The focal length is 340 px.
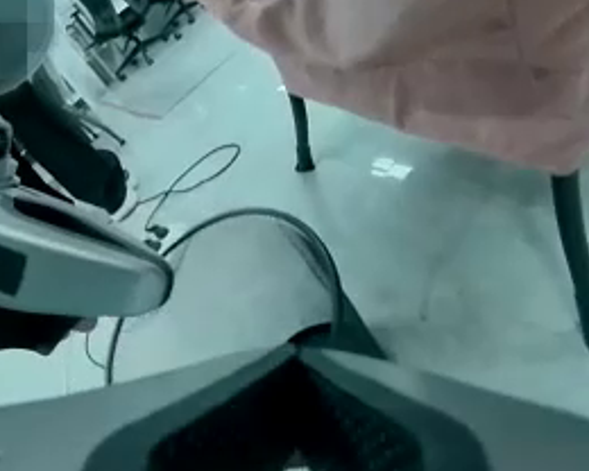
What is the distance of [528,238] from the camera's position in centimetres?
42.7

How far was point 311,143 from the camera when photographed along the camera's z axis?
78.8 cm

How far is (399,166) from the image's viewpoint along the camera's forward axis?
62.0 centimetres

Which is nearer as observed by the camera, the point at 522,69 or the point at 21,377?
the point at 522,69

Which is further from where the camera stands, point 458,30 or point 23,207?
point 458,30

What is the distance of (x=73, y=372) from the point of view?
709mm

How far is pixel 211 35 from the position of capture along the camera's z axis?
2038 millimetres

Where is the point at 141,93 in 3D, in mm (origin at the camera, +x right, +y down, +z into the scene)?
(-951, -844, 1897)

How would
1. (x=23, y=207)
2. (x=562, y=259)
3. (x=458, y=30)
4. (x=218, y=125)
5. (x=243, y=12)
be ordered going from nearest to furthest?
(x=23, y=207), (x=458, y=30), (x=243, y=12), (x=562, y=259), (x=218, y=125)

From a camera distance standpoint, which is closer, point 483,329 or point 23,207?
point 23,207

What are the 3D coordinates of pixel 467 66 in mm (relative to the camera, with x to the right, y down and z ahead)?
(134, -127, 224)

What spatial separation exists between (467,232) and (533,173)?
0.502 ft

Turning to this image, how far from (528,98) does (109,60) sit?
3.425m

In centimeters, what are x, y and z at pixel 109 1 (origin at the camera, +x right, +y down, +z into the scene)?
(-140.7, -168.7, 201.9)

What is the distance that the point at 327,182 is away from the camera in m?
0.690

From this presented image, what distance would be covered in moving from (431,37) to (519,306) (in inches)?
14.05

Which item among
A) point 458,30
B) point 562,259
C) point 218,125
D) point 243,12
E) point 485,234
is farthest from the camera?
point 218,125

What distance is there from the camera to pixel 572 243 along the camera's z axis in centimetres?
27.0

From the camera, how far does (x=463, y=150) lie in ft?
1.852

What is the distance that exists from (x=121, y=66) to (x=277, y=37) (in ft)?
9.773

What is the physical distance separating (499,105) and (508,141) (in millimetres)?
35

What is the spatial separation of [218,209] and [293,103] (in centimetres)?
34.8

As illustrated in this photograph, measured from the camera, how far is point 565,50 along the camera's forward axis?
156mm
